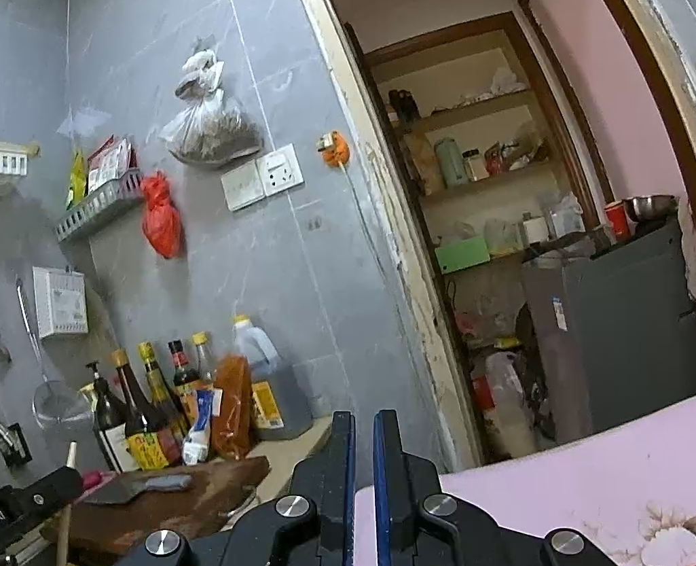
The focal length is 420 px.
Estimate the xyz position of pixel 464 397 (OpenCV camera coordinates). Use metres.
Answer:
(0.243, 0.236, 0.822)

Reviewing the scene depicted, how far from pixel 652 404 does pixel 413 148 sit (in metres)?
1.572

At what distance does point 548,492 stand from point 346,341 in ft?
1.703

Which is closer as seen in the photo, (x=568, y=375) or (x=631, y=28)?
(x=631, y=28)

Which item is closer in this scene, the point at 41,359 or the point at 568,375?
the point at 41,359

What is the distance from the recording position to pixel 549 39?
154.4 cm

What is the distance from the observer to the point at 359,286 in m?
0.796

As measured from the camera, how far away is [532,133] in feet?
6.223

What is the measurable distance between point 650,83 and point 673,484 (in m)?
0.891

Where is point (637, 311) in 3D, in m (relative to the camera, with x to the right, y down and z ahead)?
(0.818, 0.064, 0.973)

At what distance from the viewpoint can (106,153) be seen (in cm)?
85.1

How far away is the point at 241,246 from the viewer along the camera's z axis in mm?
845

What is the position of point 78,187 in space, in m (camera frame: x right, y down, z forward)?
(-0.647, -0.243, 0.838)

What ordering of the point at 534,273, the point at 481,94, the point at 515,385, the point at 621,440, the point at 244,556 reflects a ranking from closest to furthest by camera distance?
the point at 244,556
the point at 621,440
the point at 534,273
the point at 515,385
the point at 481,94

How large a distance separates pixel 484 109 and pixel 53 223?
1.951m

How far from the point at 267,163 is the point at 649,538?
0.843m

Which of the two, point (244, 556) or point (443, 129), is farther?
point (443, 129)

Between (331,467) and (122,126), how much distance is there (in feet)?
3.597

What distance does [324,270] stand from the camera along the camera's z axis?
2.652ft

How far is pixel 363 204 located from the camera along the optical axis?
785 millimetres

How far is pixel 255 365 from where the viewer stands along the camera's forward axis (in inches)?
30.05

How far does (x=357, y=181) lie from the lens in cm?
78.4

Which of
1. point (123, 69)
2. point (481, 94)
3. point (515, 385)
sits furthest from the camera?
point (481, 94)
